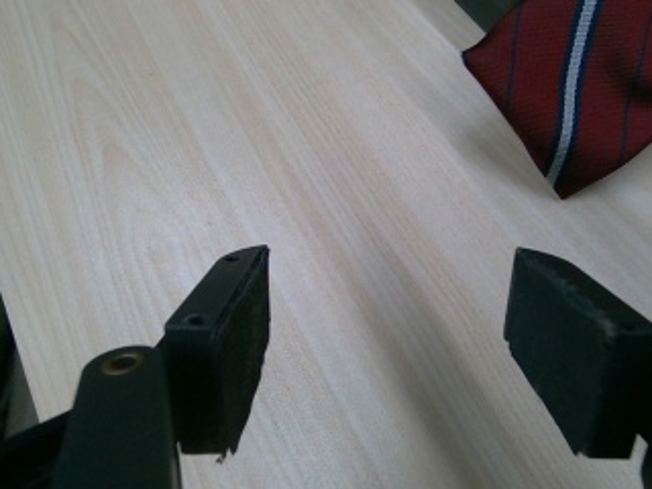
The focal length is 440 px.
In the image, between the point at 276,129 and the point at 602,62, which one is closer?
the point at 602,62

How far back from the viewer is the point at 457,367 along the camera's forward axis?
14.6 cm

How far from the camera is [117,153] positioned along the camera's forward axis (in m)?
0.200

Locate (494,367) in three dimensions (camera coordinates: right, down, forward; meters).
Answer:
(0.055, 0.041, 0.143)

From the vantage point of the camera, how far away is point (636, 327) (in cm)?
6.4

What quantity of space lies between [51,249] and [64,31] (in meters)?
0.115

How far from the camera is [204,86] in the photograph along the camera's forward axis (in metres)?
0.199

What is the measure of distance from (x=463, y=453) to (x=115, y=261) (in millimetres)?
151

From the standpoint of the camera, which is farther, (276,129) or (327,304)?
(276,129)

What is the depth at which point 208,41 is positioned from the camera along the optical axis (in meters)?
0.205

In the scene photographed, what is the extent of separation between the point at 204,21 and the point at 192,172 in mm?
77

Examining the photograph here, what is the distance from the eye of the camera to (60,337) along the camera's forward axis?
18.3cm

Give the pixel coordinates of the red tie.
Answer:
(618, 70)

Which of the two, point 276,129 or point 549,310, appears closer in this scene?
point 549,310

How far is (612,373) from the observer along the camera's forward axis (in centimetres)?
6.6

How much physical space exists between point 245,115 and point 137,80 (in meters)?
0.060

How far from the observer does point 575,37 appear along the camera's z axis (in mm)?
133

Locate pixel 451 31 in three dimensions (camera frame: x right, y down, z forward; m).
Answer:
(0.051, -0.087, 0.178)
